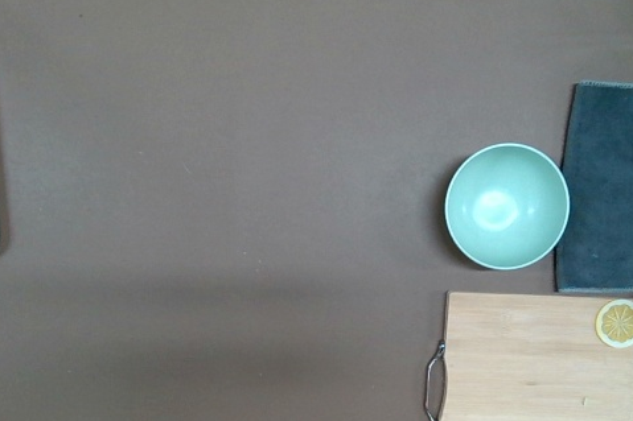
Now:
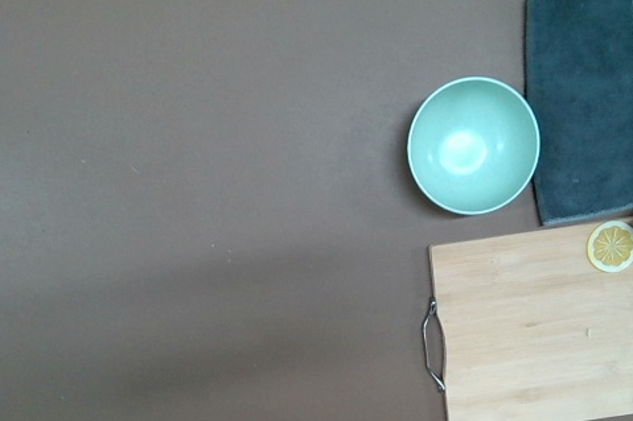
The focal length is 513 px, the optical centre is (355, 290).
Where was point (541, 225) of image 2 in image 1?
[556, 290]
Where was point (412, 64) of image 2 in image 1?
[463, 121]
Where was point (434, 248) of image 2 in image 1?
[452, 294]
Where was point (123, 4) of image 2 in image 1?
[210, 20]
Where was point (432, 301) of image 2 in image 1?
[442, 344]
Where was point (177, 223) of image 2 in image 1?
[216, 226]
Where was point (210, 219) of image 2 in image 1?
[248, 228]
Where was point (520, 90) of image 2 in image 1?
[557, 163]
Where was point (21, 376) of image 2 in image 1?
[35, 343]
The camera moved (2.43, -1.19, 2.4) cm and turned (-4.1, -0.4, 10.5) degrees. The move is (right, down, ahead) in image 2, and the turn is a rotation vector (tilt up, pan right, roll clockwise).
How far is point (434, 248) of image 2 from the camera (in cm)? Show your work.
In image 1: (452, 294)
Lens distortion: small
With the camera's turn undone = (452, 294) rotated by (4.1, 0.4, -10.5) degrees = (452, 239)
Disparity in x = 452 - 434 = 18 px
Pixels from centre = 452 - 355 = 97 px
Depth = (focal length × move right - pixels from centre × move ahead) / disparity = (513 × 2.43 - 97 × 2.4) / 18 = (1246.59 - 232.8) / 18 = 1013.79 / 18 = 56.3 cm
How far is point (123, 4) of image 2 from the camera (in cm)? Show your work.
In image 1: (210, 20)
Lens distortion: small
With the camera's turn undone = (210, 20) rotated by (4.1, 0.4, -10.5) degrees = (156, 5)
Disparity in x = 156 - 123 = 33 px
Pixels from centre = 156 - 355 = -199 px
Depth = (focal length × move right - pixels from centre × move ahead) / disparity = (513 × 2.43 - (-199) × 2.4) / 33 = (1246.59 - (-477.6)) / 33 = 1724.19 / 33 = 52.2 cm
